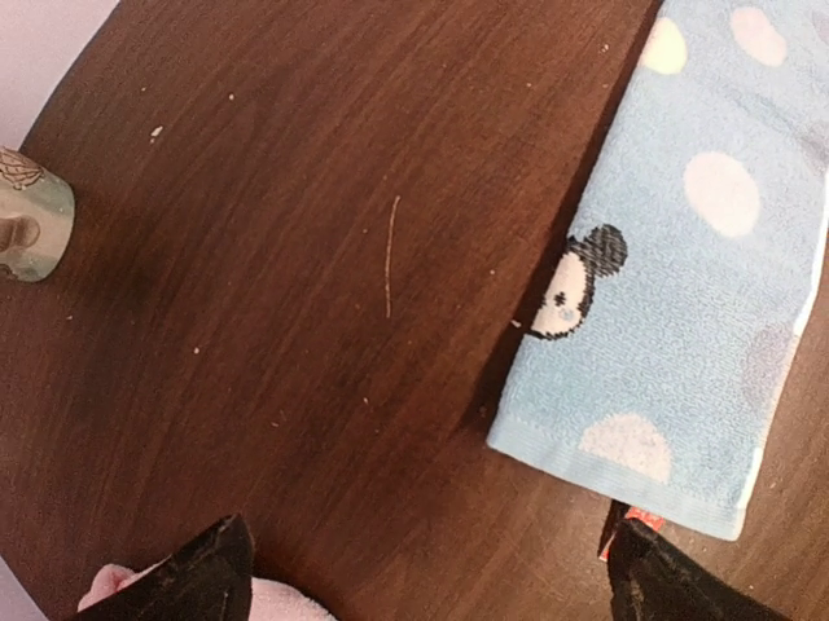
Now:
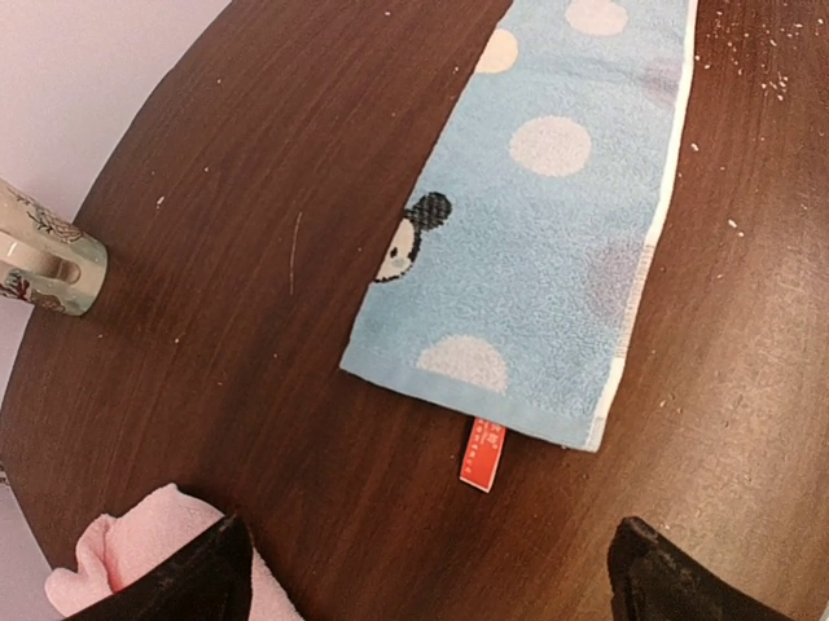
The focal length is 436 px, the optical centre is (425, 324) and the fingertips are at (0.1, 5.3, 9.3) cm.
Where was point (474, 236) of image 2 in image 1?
[649, 293]
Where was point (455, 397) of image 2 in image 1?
[619, 487]
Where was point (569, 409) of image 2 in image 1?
[718, 500]
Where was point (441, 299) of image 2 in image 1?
[610, 368]
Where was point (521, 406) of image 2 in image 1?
[679, 497]
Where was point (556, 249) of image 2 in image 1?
[722, 323]
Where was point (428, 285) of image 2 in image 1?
[598, 349]
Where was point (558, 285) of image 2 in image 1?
[721, 366]
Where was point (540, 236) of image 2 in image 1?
[710, 305]
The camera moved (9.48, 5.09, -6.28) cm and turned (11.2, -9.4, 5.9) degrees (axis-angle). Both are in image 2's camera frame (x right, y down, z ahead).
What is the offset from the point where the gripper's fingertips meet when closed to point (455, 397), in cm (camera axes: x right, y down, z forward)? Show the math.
Match in image 1: (619, 487)
Lens distortion: too large to triangulate
Estimated depth ~ 18.6 cm
Right of the camera = (x - centre x) * depth / focal length = (455 - 425) * 18.6 / 436 = 1.3 cm
Down from the camera = (y - centre y) * depth / focal length = (397 - 324) * 18.6 / 436 = 3.1 cm
Offset = (right, down, depth) - fingertips = (1.3, 3.1, 18.6) - (0.1, 5.3, 9.3) = (1.2, -2.2, 9.3) cm
Between the fingers? no
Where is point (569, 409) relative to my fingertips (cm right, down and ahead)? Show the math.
Match in image 1: (718, 500)
Lens distortion: too large to triangulate
Estimated depth ~ 17.0 cm
Right of the camera ~ 5.9 cm
Down from the camera ~ 3.5 cm
Offset = (right, down, depth) - fingertips = (5.9, 3.5, 17.0) - (0.1, 5.3, 9.3) = (5.8, -1.8, 7.7) cm
Between the fingers? no
